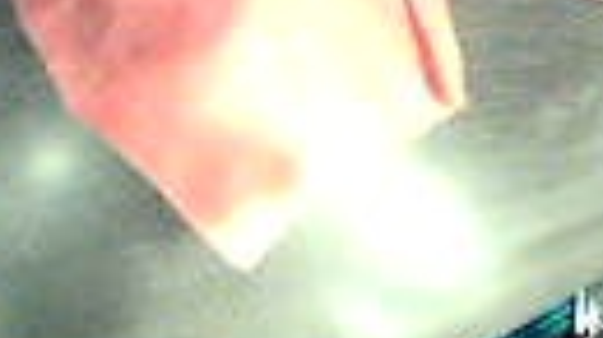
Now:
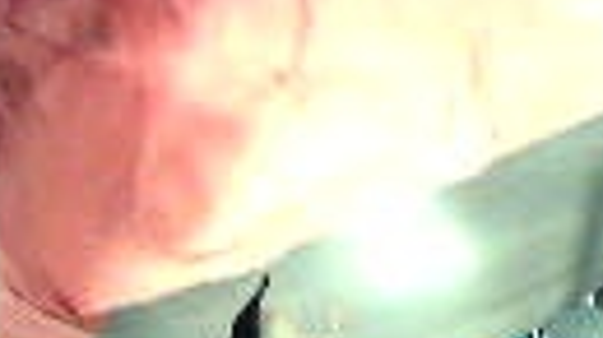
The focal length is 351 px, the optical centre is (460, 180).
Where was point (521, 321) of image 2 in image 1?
[566, 282]
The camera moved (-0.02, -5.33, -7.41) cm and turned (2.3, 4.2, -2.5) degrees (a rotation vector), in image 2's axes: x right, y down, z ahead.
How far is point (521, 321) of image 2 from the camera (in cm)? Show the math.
Same point in image 1: (566, 282)
Lens distortion: too large to triangulate
Depth ≈ 38.5 cm
